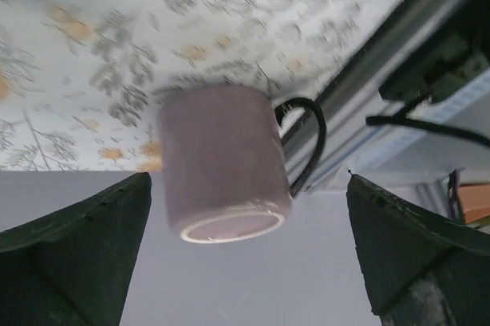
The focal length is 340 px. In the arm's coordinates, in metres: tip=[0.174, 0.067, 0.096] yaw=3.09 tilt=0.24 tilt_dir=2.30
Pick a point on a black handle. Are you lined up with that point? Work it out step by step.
Black handle: pixel (298, 102)
Where the gripper would land: (222, 36)
Error right in the image ≈ 0.049 m
Error up in the image ≈ -0.059 m
Image right, in the arm's axes = (cos(yaw), sin(yaw)) = (cos(3.09), sin(3.09)) = (-0.999, 0.052)
Image up, in the arm's axes = (-sin(yaw), cos(yaw)) = (-0.052, -0.999)
Move = error right × image right + error up × image up = 0.049 × (-0.999, 0.052) + (-0.059) × (-0.052, -0.999) = (-0.046, 0.061) m
Target = tip + move = (0.174, 0.067) + (-0.046, 0.061) = (0.128, 0.128) m
Length of the move = √((-0.046)² + 0.061²) = 0.076 m
Lined up (within 0.02 m)? 0.076 ≥ 0.02, so no
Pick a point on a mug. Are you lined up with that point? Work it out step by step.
Mug: pixel (230, 194)
Where the gripper would land: (222, 36)
Error right in the image ≈ -0.007 m (measured parallel to the ground, though from here the point appears right of the landing spot)
Error up in the image ≈ -0.051 m
Image right, in the arm's axes = (cos(yaw), sin(yaw)) = (cos(3.09), sin(3.09)) = (-0.999, 0.052)
Image up, in the arm's axes = (-sin(yaw), cos(yaw)) = (-0.052, -0.999)
Move = error right × image right + error up × image up = -0.007 × (-0.999, 0.052) + (-0.051) × (-0.052, -0.999) = (0.010, 0.051) m
Target = tip + move = (0.174, 0.067) + (0.010, 0.051) = (0.184, 0.118) m
Length of the move = √(0.010² + 0.051²) = 0.052 m
Lined up (within 0.02 m)? 0.052 ≥ 0.02, so no
